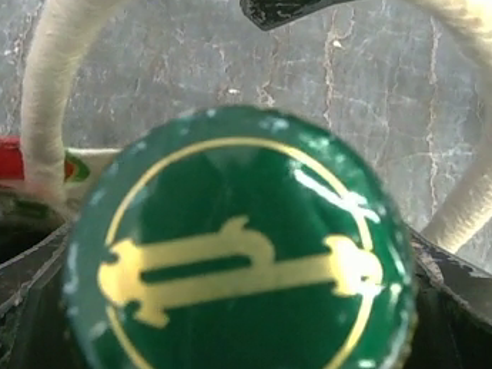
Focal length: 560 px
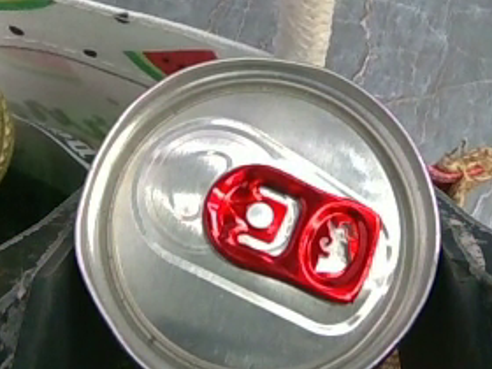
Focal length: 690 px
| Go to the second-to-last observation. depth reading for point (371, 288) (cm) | 7.3 |
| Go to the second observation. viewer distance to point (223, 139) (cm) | 10.4 |
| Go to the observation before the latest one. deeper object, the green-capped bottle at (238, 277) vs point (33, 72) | point (33, 72) |
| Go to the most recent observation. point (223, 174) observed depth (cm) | 10.1 |
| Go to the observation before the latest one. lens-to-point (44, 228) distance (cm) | 16.7 |
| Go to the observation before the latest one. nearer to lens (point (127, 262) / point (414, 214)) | point (127, 262) |
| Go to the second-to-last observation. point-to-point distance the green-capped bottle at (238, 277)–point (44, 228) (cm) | 11.3 |
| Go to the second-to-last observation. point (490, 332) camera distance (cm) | 7.0 |
